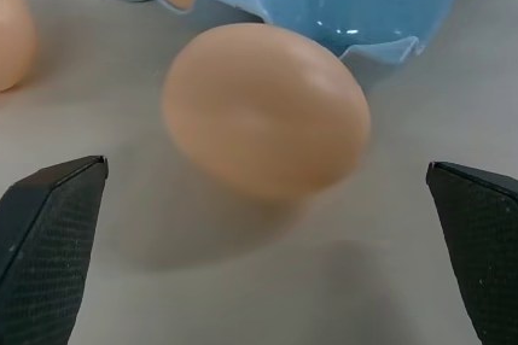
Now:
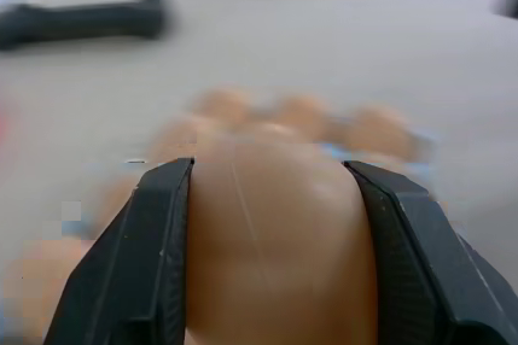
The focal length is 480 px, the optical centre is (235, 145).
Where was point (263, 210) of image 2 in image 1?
moved
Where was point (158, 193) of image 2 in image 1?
on the gripper
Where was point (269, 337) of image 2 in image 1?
moved
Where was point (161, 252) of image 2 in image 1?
on the gripper
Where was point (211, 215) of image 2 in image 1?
moved
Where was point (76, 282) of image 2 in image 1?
on the gripper
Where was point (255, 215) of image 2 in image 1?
moved
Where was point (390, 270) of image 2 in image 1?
on the gripper
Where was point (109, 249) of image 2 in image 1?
on the gripper
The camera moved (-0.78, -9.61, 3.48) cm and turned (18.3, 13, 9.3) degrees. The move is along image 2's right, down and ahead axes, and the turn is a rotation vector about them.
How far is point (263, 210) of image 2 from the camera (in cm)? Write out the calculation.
Same point in image 1: it moved, so can't triangulate
Estimated depth ≈ 8.2 cm
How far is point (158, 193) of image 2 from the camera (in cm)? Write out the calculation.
Same point in image 1: it moves with the camera, so can't triangulate
Estimated depth ≈ 7.8 cm
